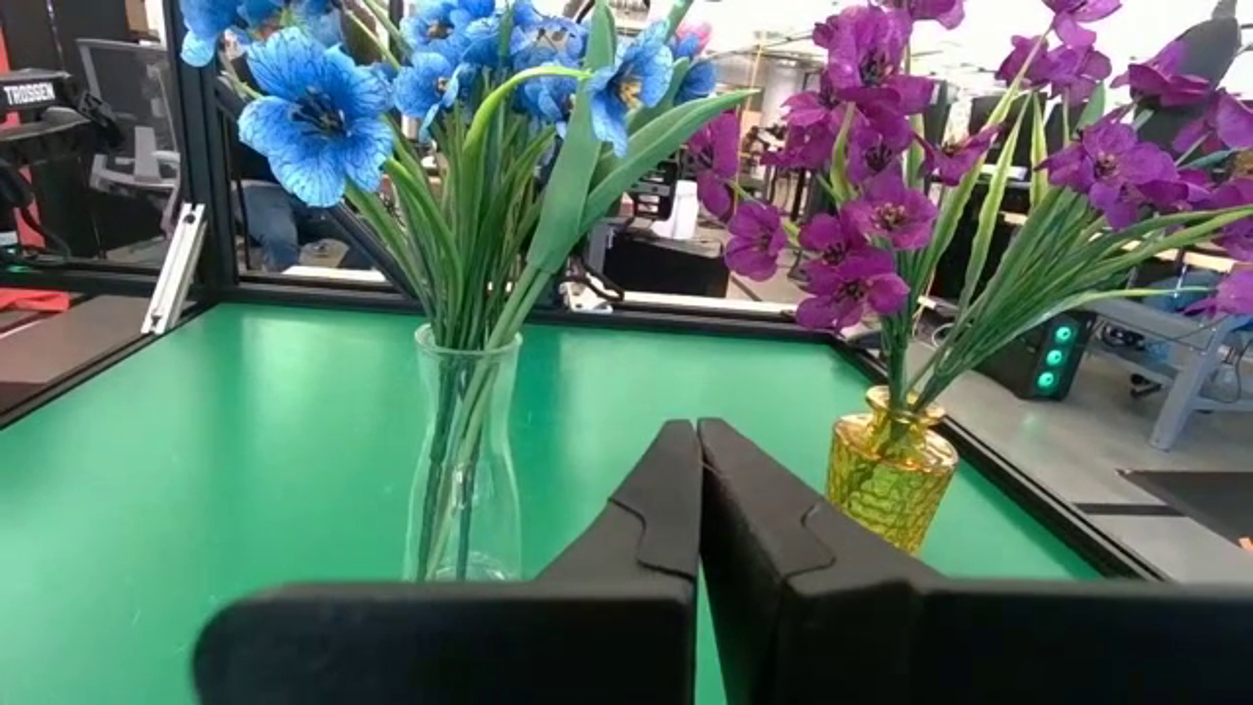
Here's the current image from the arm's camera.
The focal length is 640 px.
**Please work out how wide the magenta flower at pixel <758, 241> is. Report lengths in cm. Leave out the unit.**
2.1

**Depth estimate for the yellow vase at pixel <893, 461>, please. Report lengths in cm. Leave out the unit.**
36.7

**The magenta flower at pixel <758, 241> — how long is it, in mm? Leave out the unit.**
29

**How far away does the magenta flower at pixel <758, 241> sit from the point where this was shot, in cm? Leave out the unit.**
24.9

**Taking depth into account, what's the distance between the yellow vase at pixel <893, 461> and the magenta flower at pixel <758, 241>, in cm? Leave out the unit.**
19.1

